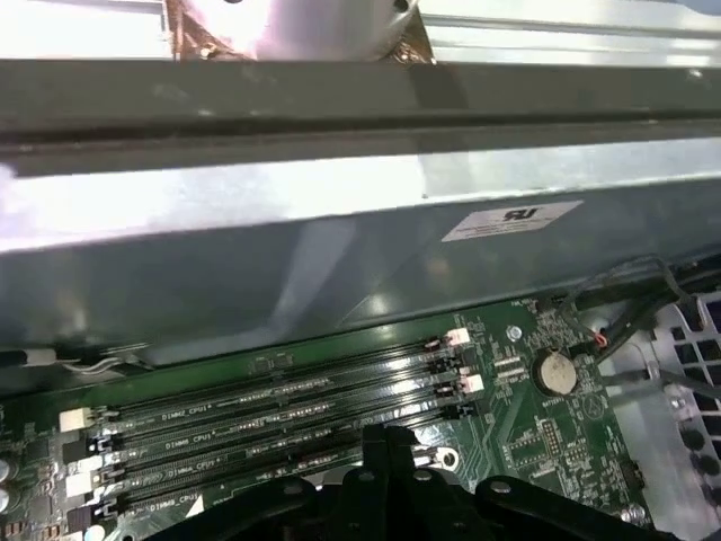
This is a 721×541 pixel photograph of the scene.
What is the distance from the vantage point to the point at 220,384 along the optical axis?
6.98 inches

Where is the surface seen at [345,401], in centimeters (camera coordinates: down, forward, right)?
(5.3, 18.8, -0.5)

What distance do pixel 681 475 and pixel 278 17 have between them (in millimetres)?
323

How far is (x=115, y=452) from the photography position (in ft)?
0.514

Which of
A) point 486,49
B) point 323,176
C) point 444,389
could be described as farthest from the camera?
point 486,49

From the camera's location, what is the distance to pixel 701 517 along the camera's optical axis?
23.5 cm

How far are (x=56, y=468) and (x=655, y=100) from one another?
0.198 meters

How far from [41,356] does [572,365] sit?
21.8cm

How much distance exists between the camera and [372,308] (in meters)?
0.162

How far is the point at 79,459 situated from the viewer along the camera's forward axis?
0.144 metres

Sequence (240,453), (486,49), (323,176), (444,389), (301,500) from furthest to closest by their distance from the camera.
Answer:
(486,49)
(444,389)
(240,453)
(301,500)
(323,176)

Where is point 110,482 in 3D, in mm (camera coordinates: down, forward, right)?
(70, 149, -83)

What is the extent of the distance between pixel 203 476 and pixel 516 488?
0.116m

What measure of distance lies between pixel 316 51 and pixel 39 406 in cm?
21.0

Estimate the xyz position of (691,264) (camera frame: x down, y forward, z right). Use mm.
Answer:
(-7, 261, 197)

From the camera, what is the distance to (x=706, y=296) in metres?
0.233

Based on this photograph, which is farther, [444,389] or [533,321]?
[533,321]

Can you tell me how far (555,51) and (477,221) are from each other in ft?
1.006

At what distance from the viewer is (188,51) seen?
0.237 metres

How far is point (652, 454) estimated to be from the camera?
239 mm

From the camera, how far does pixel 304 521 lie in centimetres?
10.1

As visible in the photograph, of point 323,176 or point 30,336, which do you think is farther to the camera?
point 30,336

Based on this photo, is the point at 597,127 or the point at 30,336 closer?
the point at 597,127
